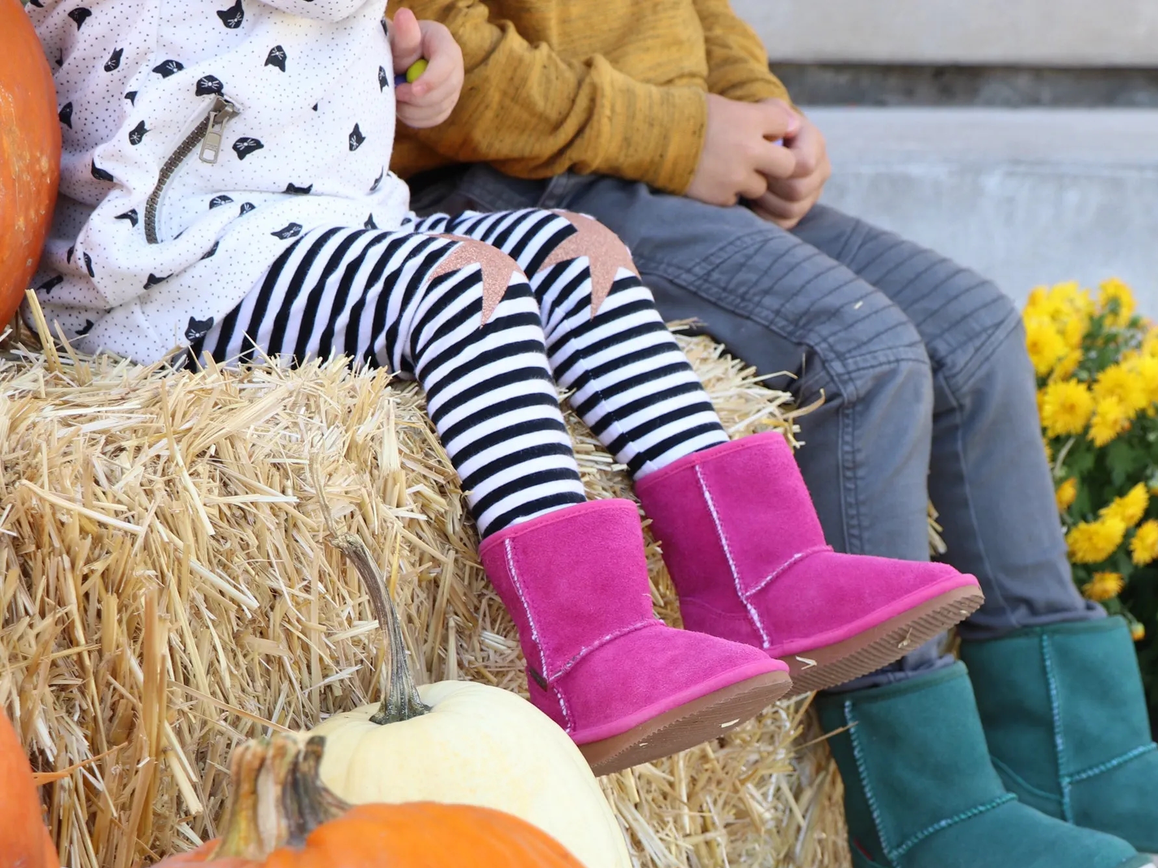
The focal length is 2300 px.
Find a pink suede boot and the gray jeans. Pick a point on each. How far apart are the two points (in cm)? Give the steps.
Pink suede boot: at (790, 568), depth ≈ 132.5 cm
Gray jeans: at (863, 368), depth ≈ 143.1 cm
Difference in the image plane ≈ 13.1 cm
Depth difference = 143.1 - 132.5 = 10.6 cm
Distance = √(difference in the image plane² + depth difference²) = √(13.1² + 10.6²) = 16.9 cm
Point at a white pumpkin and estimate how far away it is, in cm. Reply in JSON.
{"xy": [473, 759], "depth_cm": 112.6}
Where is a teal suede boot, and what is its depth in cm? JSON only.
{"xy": [1108, 749], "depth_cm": 151.1}
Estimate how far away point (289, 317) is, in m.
1.309
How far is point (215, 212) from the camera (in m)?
1.318
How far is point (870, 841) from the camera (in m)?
1.464
